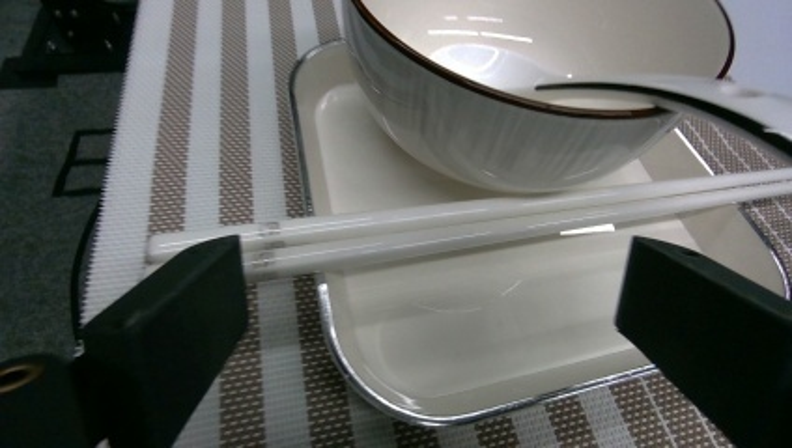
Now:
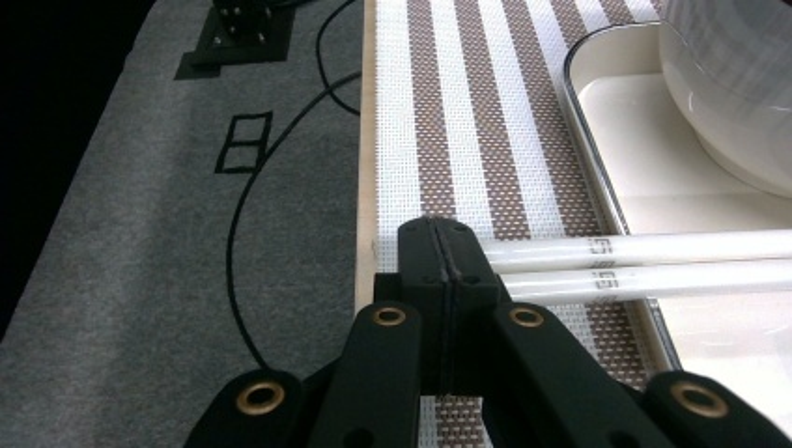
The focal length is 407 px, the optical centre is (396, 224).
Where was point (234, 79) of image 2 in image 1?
[76, 90]
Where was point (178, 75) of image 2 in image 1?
[1, 84]
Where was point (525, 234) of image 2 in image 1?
hidden
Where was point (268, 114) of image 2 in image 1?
hidden
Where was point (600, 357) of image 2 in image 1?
[299, 333]
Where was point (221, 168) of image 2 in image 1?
[61, 191]
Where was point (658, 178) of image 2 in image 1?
[375, 173]
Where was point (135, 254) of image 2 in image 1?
out of view
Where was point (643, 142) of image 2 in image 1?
[368, 143]
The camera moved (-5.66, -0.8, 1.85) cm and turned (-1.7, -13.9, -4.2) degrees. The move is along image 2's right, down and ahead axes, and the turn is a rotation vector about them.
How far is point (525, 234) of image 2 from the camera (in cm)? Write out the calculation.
Match in image 1: hidden, so can't triangulate
Depth ≈ 13.0 cm
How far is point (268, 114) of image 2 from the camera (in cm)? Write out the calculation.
Match in image 1: hidden, so can't triangulate
Depth ≈ 111.6 cm
